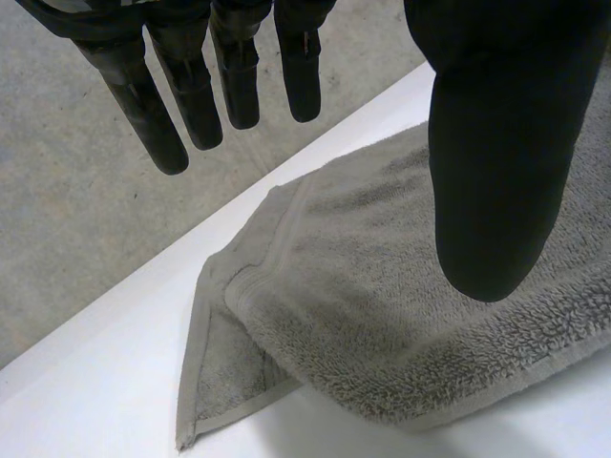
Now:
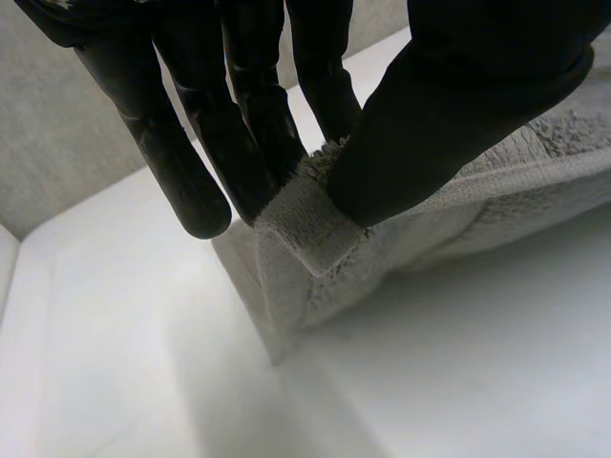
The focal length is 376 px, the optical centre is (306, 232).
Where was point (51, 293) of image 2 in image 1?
out of view
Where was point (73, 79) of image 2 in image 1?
[28, 199]
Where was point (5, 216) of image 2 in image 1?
out of view
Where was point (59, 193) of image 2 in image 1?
[24, 326]
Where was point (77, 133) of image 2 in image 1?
[39, 255]
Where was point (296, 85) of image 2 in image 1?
[286, 160]
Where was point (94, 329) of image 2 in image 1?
out of view
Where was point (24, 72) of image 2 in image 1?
out of view
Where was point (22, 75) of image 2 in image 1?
out of view
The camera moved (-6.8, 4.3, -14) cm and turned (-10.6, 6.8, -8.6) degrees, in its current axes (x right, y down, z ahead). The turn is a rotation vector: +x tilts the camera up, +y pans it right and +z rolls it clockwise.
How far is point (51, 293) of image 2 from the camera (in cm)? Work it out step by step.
In image 1: out of view, so can't triangulate
Depth by eye ≈ 48.1 cm
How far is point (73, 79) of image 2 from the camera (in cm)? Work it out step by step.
In image 1: (28, 199)
Lens distortion: small
With the camera's turn undone = (28, 199) rotated by (10.6, -6.8, 8.6) degrees = (-49, 67)
Disparity in x = -49 - 73 = -122 px
Pixels from centre = -49 - 306 = -355 px
Depth = (focal length * move right - pixels from centre * move ahead) / disparity = (376 * (-6.8) - (-355) * (-14)) / (-122) = (-2556.8 - 4970) / (-122) = -7526.8 / (-122) = 61.7 cm
